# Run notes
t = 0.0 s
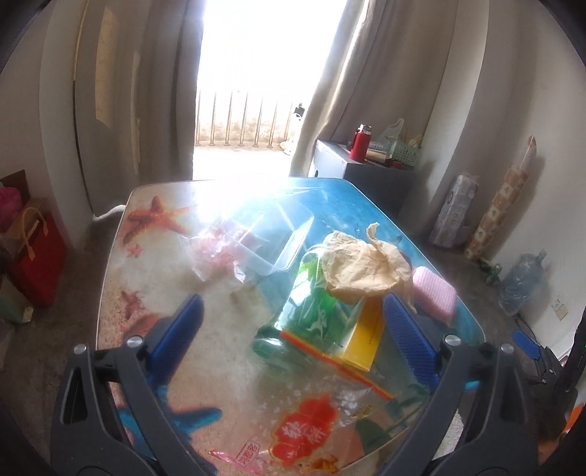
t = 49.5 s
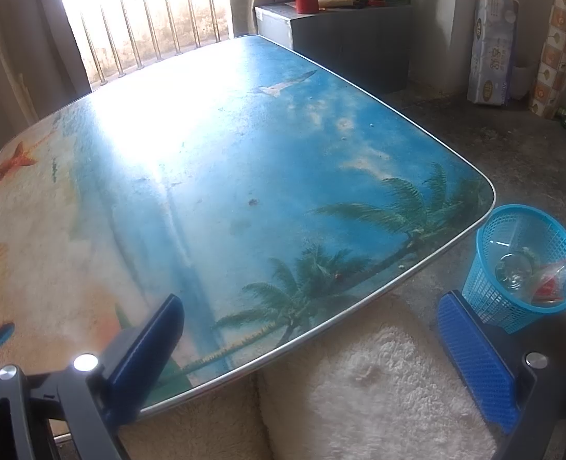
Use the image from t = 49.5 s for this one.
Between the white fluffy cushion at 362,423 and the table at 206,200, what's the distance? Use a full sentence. The vector from the white fluffy cushion at 362,423 to the table at 206,200 has a length of 21.2 cm.
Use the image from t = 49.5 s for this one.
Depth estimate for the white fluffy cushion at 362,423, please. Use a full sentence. The camera is separated from the white fluffy cushion at 362,423 by 16.2 cm.
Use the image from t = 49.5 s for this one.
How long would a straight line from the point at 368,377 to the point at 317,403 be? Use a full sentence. From the point at 368,377 to the point at 317,403 it is 3.6 cm.
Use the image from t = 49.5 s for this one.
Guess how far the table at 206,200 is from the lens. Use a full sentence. The depth at the table at 206,200 is 27.3 cm.
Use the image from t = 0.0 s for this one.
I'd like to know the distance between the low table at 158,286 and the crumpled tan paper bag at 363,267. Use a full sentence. The distance of the low table at 158,286 from the crumpled tan paper bag at 363,267 is about 26.8 cm.
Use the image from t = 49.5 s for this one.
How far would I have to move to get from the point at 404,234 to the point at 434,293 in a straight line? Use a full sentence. As the crow flies, the point at 404,234 to the point at 434,293 is 54.6 cm.
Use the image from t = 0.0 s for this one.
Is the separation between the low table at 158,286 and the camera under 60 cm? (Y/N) Y
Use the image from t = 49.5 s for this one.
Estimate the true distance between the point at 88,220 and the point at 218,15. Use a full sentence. Measured in 3D, the distance from the point at 88,220 to the point at 218,15 is 222.9 cm.
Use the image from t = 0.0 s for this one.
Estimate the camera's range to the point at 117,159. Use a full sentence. In camera coordinates, the point at 117,159 has a depth of 85.8 cm.
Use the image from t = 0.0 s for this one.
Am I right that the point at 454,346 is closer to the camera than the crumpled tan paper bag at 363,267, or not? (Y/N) Y
